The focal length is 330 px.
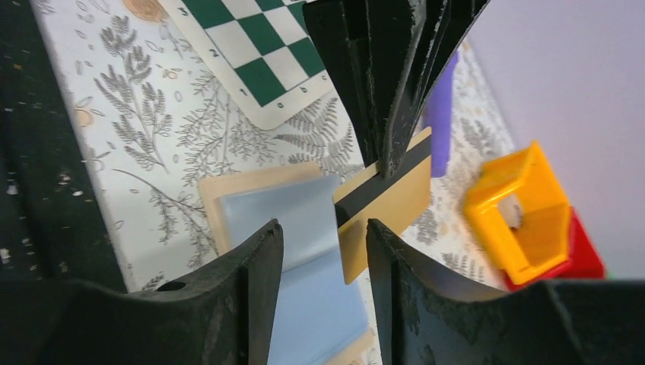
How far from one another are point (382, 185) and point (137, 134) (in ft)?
0.505

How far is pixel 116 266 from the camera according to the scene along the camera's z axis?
0.178 meters

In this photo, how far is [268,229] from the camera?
131 mm

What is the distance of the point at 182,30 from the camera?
0.245 m

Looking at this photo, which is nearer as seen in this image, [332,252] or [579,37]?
[332,252]

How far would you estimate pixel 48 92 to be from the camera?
0.593 feet

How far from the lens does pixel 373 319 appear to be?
0.917 ft

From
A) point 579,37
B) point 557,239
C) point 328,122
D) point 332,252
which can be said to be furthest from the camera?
point 579,37

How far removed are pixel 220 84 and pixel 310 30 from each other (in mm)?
139

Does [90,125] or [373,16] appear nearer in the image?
[373,16]

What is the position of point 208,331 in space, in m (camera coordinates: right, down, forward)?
(-0.022, 0.027, 0.060)

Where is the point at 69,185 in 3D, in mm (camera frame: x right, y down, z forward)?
(-137, 0, 174)

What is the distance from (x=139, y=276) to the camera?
0.592 feet

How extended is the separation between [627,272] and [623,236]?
68 millimetres

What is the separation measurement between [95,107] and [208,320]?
0.188 meters

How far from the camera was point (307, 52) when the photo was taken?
0.330m

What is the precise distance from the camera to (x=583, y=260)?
1.677ft

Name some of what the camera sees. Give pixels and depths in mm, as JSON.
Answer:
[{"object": "blue panel", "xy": [304, 220], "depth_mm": 242}]
